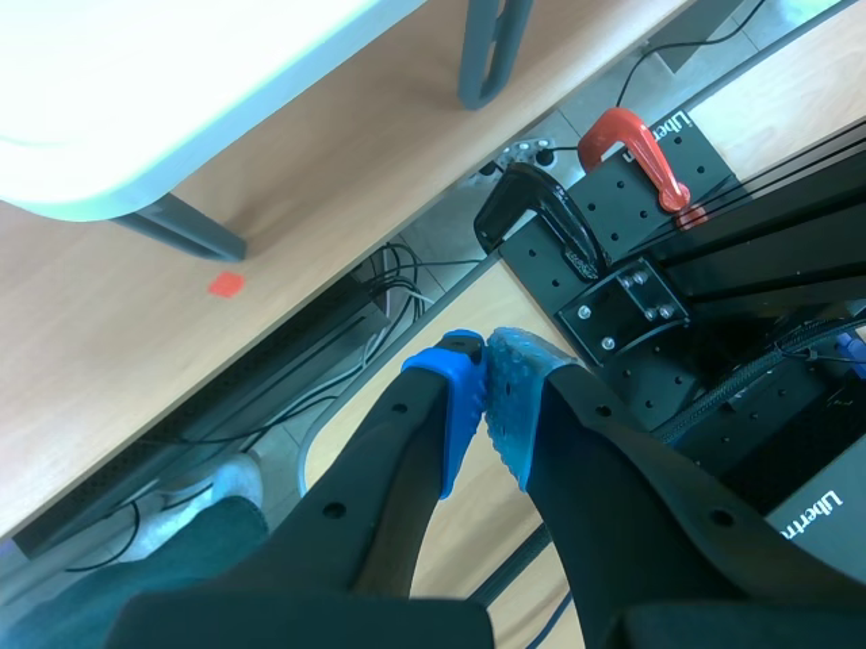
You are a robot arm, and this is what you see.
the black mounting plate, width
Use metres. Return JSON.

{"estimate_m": 0.052}

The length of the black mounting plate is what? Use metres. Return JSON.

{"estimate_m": 0.079}

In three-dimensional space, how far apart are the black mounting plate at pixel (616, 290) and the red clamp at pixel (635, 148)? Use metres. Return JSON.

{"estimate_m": 0.114}

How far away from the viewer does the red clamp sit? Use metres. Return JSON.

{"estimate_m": 0.411}

